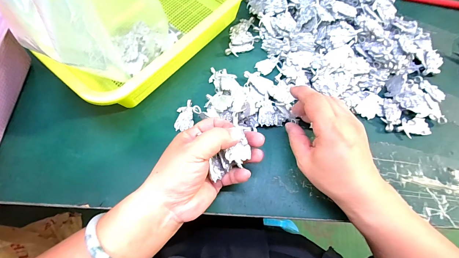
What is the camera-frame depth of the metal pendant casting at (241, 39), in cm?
35.9
